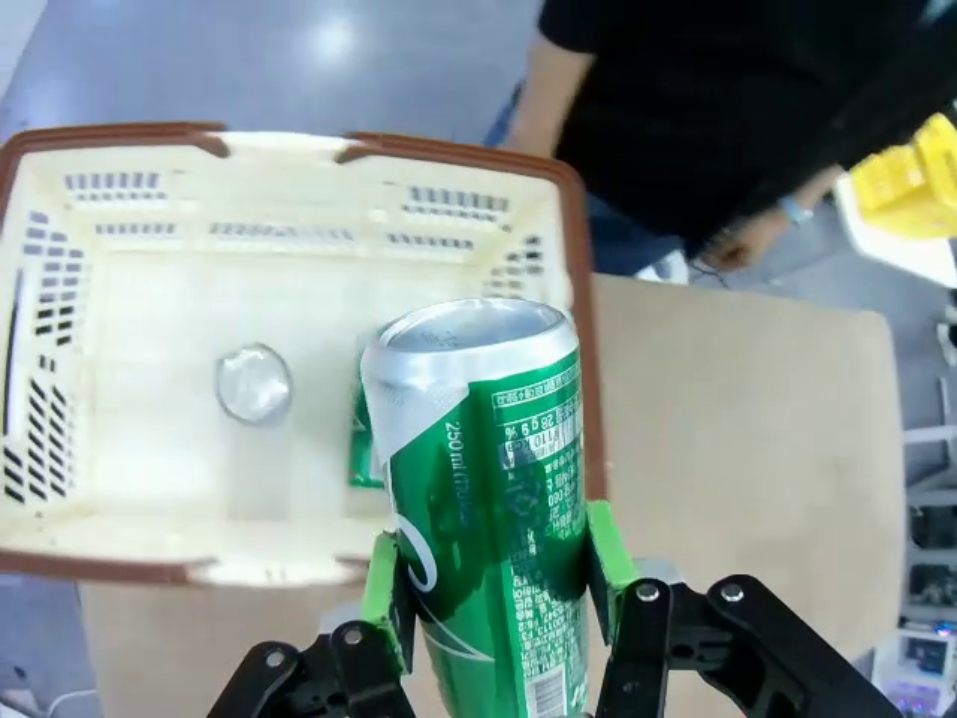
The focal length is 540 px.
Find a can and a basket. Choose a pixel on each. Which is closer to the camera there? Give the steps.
Can: pixel (470, 380), depth ~ 10.4 cm
Basket: pixel (165, 247), depth ~ 40.8 cm
Depths: 10.4 < 40.8
Answer: can
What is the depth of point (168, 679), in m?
0.368
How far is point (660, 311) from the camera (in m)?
0.613
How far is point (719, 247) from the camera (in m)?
0.687
